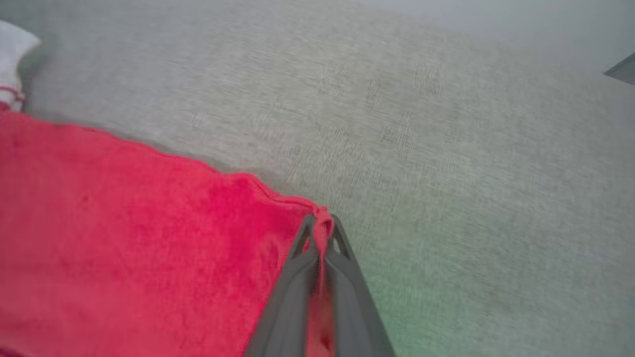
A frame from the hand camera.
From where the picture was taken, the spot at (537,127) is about 16.3cm away.
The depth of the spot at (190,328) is 12.2cm.
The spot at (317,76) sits 17.5cm from the camera.
